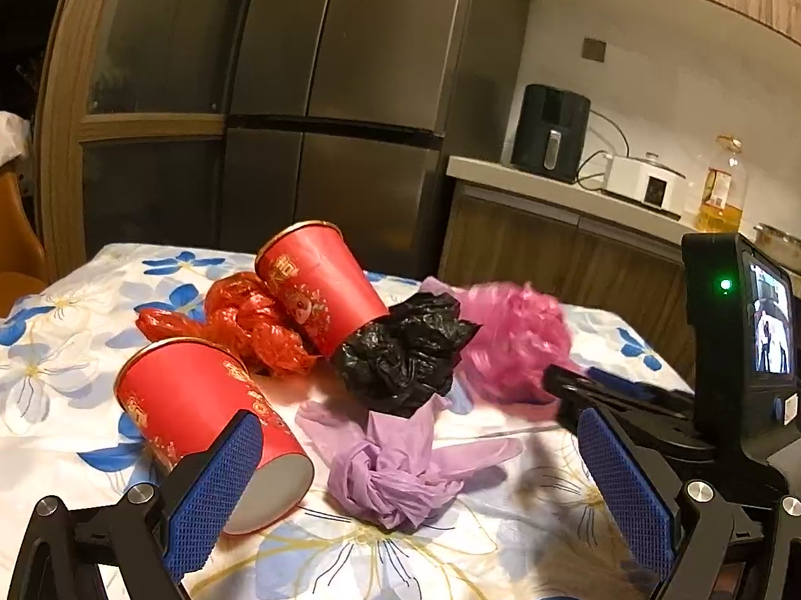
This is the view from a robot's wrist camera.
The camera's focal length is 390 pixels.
Input: If I flick the orange-red bag at pixel <247, 326> sideways toward whichever left-or-right border of the image is farthest, does it go right or left?
Output: right
Input: One statement says the orange-red bag at pixel <247, 326> is right of the image centre; another says it is left. Which should be accepted, the first or the second?
Output: the second
